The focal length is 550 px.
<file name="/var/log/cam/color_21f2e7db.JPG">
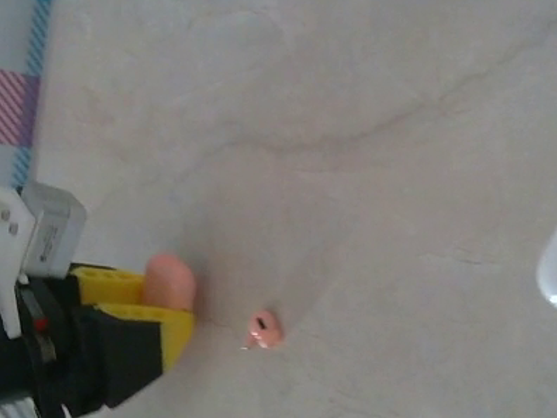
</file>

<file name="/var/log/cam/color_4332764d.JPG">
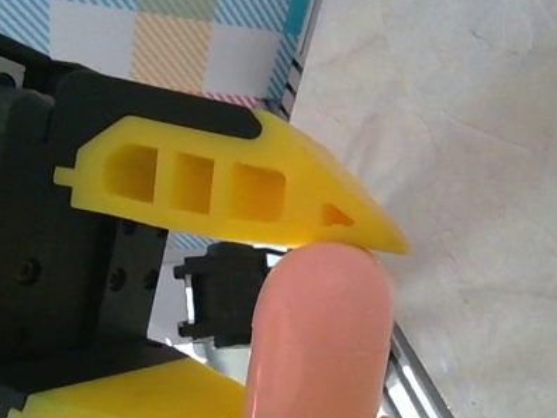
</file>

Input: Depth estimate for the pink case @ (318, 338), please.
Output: 8 cm
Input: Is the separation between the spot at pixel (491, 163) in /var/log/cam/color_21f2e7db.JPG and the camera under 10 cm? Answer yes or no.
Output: no
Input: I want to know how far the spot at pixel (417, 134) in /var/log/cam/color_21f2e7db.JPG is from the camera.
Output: 26 cm
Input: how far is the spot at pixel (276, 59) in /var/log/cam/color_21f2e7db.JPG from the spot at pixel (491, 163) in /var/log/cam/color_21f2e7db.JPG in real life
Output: 15 cm
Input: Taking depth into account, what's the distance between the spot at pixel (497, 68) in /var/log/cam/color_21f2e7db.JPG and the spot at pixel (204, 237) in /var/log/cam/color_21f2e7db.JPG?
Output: 22 cm
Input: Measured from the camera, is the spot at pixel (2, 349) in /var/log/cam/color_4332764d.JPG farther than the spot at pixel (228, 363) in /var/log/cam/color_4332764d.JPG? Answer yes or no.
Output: no
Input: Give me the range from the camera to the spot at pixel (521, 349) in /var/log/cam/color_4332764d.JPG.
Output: 32 cm
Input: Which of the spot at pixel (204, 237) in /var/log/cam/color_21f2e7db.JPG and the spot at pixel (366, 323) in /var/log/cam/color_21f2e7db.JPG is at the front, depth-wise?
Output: the spot at pixel (366, 323) in /var/log/cam/color_21f2e7db.JPG
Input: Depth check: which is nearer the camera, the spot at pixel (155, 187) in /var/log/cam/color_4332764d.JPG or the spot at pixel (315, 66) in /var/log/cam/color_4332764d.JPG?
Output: the spot at pixel (155, 187) in /var/log/cam/color_4332764d.JPG
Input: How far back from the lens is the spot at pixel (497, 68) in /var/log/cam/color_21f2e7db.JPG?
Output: 23 cm
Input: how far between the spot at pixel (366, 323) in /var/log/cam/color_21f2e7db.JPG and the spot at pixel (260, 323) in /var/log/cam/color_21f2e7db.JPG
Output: 7 cm
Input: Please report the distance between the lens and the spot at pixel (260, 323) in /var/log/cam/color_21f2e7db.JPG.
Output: 32 cm
